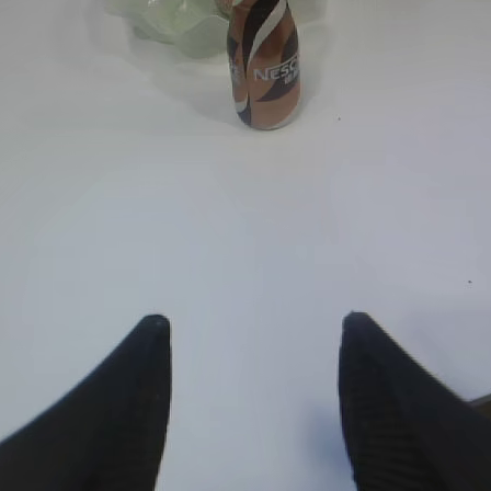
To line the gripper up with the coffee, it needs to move one centimetre right.
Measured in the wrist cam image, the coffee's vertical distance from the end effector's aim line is three centimetres up.
